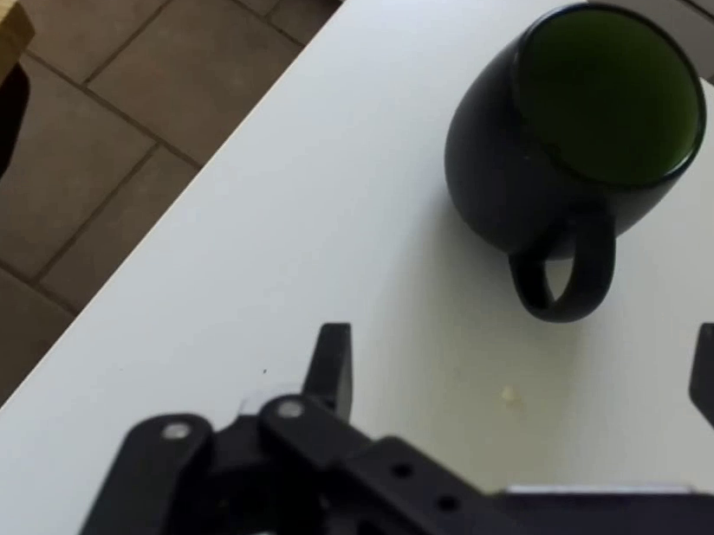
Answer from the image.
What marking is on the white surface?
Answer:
A small pale yellowish spot
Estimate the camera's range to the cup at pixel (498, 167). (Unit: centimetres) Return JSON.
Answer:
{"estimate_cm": 27.5}
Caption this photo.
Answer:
A robot gripper reaches toward a dark mug with a green inside on a white table.
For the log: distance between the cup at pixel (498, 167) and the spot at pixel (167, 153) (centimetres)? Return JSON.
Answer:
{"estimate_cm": 92.6}
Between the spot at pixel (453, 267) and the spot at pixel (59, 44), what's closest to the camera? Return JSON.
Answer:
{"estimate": "spot at pixel (453, 267)"}
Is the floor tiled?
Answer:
Yes, the floor is covered in tiles.
